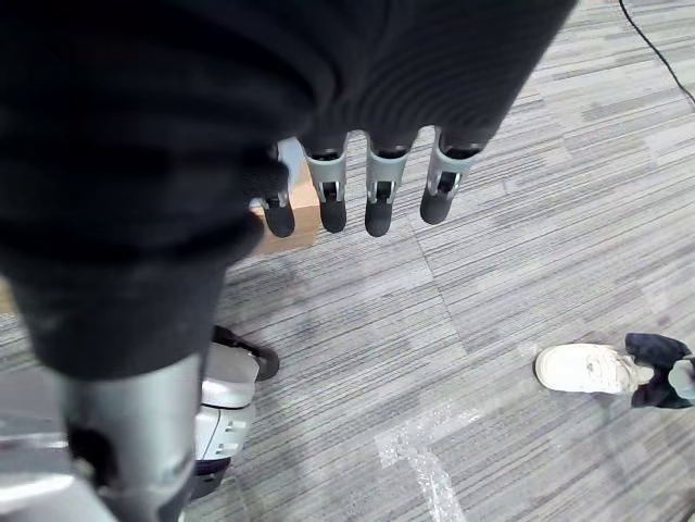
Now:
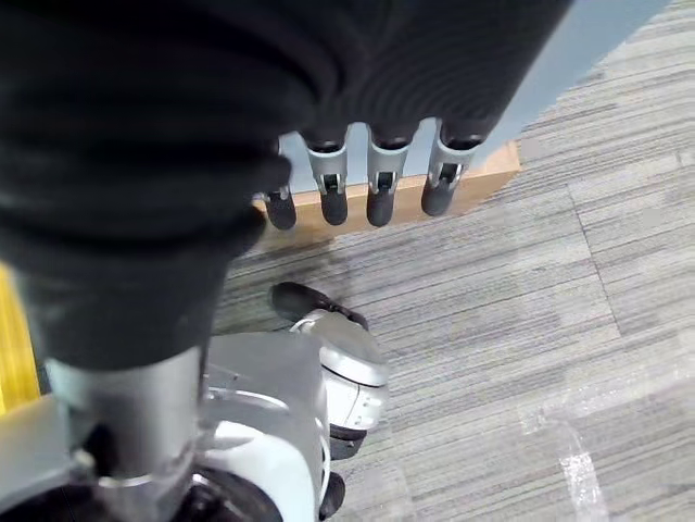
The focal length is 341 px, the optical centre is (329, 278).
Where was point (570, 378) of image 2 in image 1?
[424, 402]
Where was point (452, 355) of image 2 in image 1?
[306, 392]
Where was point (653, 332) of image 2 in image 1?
[496, 347]
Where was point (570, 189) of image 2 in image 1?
[410, 218]
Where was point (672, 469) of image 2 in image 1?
[530, 482]
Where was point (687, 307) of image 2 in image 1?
[524, 321]
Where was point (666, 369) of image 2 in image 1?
[512, 382]
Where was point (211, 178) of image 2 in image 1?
on the gripper
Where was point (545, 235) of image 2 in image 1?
[390, 262]
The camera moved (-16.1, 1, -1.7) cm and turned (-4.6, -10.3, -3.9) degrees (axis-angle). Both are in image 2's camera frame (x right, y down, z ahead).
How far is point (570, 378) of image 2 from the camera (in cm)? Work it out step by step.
Same point in image 1: (424, 402)
Lens distortion: small
Corrected for the turn = (424, 402) rotated by (4.6, 10.3, 3.9) degrees = (482, 387)
Parallax in x = 482 − 570 = -88 px
Pixels from centre = 482 − 329 = 153 px
Depth = (focal length × move right − pixels from centre × move ahead) / parallax = (341 × (-16.1) − 153 × (-1.7)) / (-88) = (-5490.1 − (-260.1)) / (-88) = -5230 / (-88) = 59.4 cm
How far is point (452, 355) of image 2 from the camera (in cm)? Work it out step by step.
Same point in image 1: (306, 392)
Lens distortion: small
Corrected for the turn = (306, 392) rotated by (4.6, 10.3, 3.9) degrees = (361, 363)
Parallax in x = 361 − 452 = -91 px
Pixels from centre = 361 − 329 = 32 px
Depth = (focal length × move right − pixels from centre × move ahead) / parallax = (341 × (-16.1) − 32 × (-1.7)) / (-91) = (-5490.1 − (-54.4)) / (-91) = -5435.7 / (-91) = 59.7 cm
